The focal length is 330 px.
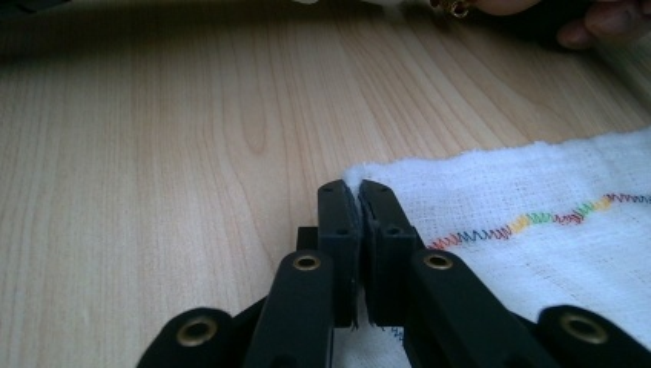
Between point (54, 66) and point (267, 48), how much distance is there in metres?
0.086

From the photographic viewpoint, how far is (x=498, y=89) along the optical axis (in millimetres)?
152

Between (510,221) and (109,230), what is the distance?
12.4 centimetres

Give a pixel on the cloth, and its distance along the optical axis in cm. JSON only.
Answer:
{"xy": [539, 184], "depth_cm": 10.9}

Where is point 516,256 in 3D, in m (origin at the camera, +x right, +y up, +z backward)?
(0.054, -0.021, -0.094)

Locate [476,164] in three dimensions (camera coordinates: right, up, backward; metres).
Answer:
(0.057, 0.007, -0.125)

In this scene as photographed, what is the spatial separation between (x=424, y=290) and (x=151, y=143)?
0.107 meters

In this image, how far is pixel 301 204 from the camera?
0.383 ft

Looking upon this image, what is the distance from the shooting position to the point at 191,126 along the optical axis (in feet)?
0.416

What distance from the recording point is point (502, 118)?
14.4 centimetres

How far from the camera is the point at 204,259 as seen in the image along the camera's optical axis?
0.105 meters

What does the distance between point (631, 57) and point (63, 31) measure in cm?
27.3

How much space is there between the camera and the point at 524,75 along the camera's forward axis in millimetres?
158

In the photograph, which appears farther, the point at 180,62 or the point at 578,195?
the point at 180,62

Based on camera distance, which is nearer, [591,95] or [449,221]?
[449,221]

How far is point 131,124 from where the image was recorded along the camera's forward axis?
4.90 inches

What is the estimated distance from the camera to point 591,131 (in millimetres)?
146

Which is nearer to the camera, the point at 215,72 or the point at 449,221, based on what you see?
the point at 449,221
